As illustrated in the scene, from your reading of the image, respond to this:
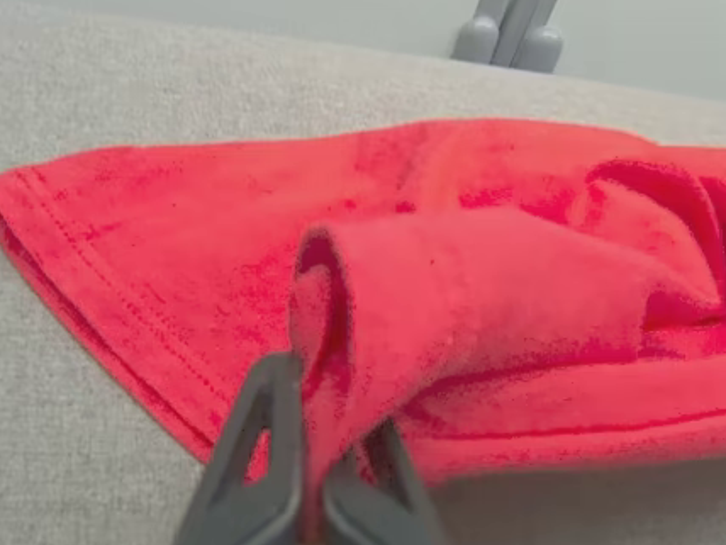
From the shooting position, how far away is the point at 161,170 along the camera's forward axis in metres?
0.268

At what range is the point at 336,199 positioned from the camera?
259mm

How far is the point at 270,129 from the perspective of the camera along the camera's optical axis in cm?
34.3

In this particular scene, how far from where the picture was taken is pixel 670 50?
893mm

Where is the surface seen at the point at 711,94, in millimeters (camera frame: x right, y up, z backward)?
(370, 189, -939)

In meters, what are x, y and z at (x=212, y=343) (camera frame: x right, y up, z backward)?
(-0.043, -0.021, -0.237)

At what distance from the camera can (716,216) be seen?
0.269 m

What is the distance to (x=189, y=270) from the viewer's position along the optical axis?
0.247 metres

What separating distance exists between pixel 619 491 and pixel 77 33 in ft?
0.964

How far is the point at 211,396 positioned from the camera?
0.227 m

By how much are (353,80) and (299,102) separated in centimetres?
4.2

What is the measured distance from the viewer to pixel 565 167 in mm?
249

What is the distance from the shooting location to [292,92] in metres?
0.374

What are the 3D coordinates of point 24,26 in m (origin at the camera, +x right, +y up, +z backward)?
(-0.151, 0.110, -0.365)
